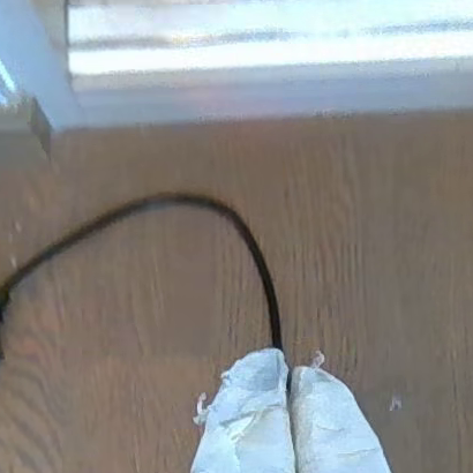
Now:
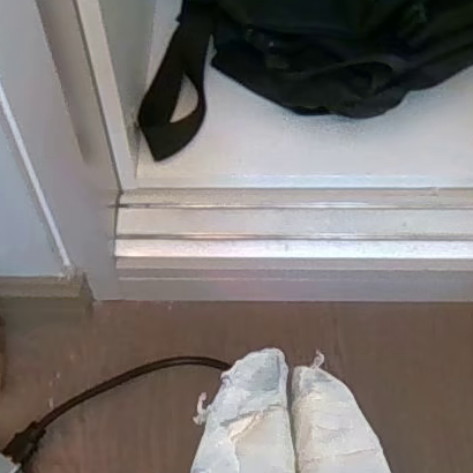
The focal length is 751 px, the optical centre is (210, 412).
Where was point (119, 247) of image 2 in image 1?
[73, 61]
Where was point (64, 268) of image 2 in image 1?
[7, 93]
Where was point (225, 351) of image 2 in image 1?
[212, 183]
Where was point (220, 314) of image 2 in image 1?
[205, 137]
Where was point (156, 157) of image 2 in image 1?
out of view
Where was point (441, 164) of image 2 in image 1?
out of view
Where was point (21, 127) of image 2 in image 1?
out of view
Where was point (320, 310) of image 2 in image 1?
[325, 127]
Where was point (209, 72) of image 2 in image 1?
out of view
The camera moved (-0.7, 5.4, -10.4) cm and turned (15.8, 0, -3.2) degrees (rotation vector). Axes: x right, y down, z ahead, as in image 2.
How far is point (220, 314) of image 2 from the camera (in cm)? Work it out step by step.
Same point in image 1: (205, 137)
Lens distortion: small
Corrected for the turn = (205, 137) rotated by (-15.8, 0, 3.2) degrees = (214, 355)
Parallax in y = 355 - 314 = 41 px
Pixels from centre = 355 - 412 = -57 px
Depth = (focal length * move down - pixels from centre * move ahead) / parallax = (751 * 5.4 - (-57) * (-10.4)) / 41 = (4055.4 - 592.8) / 41 = 3462.6 / 41 = 84.5 cm
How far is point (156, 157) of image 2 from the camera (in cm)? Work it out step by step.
Same point in image 1: out of view, so can't triangulate
Estimated depth ≈ 83.9 cm
